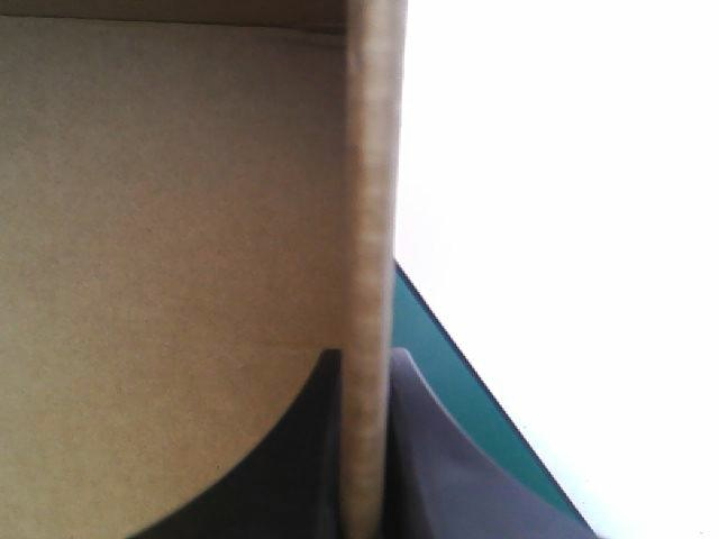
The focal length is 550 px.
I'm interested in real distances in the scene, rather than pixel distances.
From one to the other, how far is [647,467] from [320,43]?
0.251m

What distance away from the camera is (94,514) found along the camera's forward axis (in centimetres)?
17.4

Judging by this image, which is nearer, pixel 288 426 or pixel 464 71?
pixel 288 426

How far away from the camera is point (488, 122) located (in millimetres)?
253

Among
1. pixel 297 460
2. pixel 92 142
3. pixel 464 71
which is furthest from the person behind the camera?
pixel 464 71

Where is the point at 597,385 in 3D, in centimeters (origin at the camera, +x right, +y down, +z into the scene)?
(11.3, 6.7, 26.5)

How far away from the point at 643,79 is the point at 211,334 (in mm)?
223

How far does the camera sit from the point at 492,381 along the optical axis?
0.259 metres

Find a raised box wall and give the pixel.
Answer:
(369,202)

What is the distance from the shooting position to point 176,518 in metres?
0.062

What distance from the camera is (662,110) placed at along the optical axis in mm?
259

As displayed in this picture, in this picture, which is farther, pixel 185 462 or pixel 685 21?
pixel 685 21

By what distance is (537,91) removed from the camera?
0.833 ft

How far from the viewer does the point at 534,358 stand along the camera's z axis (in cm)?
26.1

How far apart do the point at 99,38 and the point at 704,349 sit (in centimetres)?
28.4

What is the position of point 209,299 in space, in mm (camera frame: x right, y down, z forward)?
(-43, 16, 161)

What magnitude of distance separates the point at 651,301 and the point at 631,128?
0.268 ft

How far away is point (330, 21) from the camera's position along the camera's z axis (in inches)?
5.50
